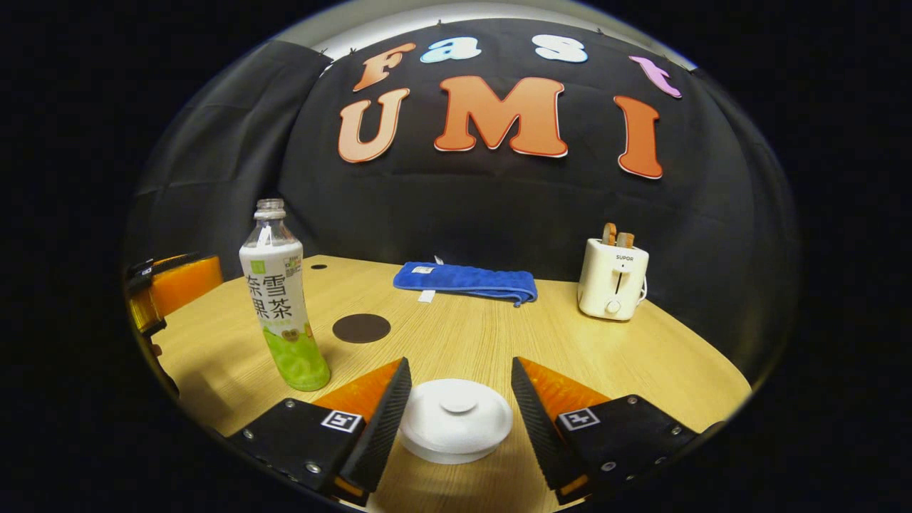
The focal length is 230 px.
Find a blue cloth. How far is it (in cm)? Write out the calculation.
Pixel: (422, 276)
Endpoints: (394, 277), (537, 290)
Span in the image = sqrt((537 - 394)^2 + (290 - 277)^2) = 144 px
Actual span ≈ 34.0 cm
Depth = focal length * actual span / span in the image = 230 * 34.0 / 144 = 54.3 cm
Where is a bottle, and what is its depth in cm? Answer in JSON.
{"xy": [271, 254], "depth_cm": 11.7}
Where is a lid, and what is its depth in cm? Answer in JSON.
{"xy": [457, 417], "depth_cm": 10.4}
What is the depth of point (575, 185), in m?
0.504
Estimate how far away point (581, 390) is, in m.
0.086
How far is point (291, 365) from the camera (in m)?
0.146
